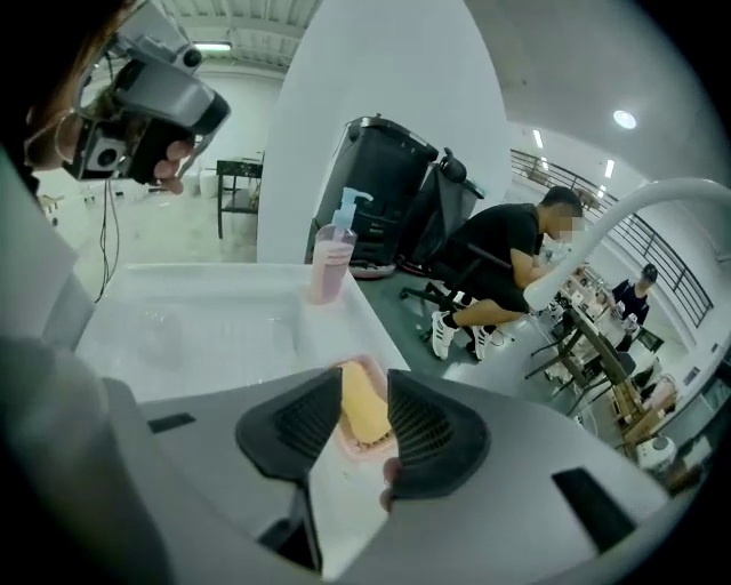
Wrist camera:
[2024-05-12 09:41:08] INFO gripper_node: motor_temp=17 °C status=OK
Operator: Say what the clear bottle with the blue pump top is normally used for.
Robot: Dispensing liquid soap
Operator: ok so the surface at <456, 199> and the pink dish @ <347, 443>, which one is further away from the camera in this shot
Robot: surface at <456, 199>
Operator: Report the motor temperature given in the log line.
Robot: 17 °C
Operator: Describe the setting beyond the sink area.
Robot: It is a large, bright indoor workspace with white walls, where people sit at work tables.
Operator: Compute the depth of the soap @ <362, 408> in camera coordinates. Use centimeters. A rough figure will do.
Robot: 17
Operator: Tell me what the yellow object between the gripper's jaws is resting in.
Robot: The yellow object is resting in a pink dish.
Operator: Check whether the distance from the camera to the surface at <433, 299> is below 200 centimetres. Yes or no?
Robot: yes
